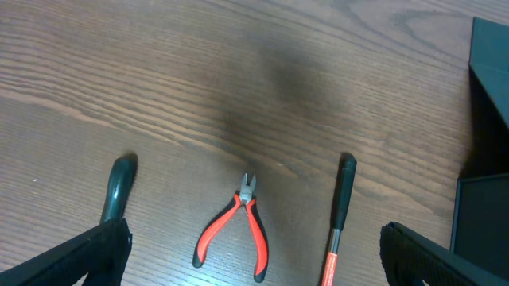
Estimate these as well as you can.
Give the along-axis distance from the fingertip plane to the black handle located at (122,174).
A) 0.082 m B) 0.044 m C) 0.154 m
C
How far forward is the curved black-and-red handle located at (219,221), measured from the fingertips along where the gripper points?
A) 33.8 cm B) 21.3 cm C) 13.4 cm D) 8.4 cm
C
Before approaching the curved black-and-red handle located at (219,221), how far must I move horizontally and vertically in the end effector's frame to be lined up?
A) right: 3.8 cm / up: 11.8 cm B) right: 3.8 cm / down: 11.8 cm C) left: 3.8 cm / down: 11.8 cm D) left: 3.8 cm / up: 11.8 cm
C
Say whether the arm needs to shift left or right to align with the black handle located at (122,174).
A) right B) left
B
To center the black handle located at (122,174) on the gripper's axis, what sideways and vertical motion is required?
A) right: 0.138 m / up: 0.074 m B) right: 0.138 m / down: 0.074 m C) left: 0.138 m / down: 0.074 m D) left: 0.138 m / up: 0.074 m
C
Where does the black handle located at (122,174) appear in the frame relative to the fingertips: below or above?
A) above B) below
A
